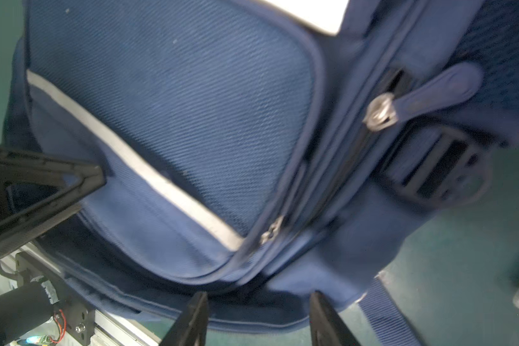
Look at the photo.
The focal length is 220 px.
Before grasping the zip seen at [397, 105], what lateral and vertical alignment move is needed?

64 millimeters to the right, 75 millimeters up.

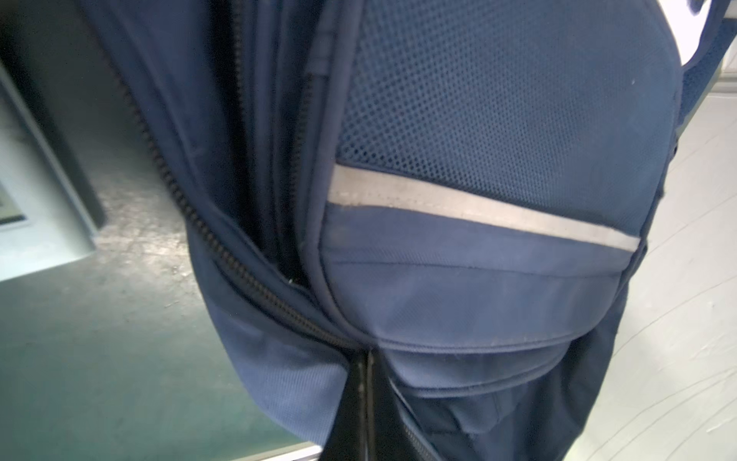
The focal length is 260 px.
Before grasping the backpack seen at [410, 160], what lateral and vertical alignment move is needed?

13 millimeters to the right, 70 millimeters up.

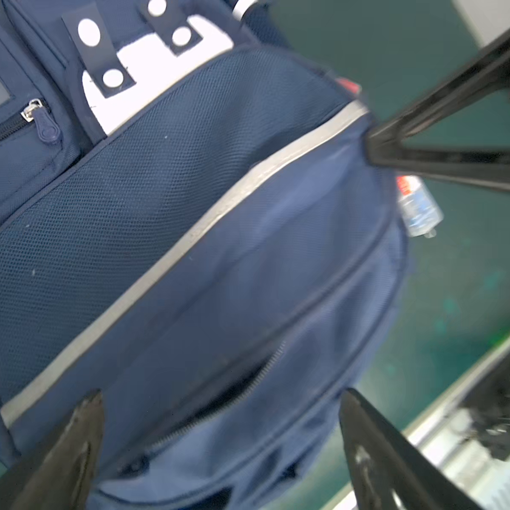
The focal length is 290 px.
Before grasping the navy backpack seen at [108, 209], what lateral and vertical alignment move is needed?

69 millimeters to the left, 30 millimeters up.

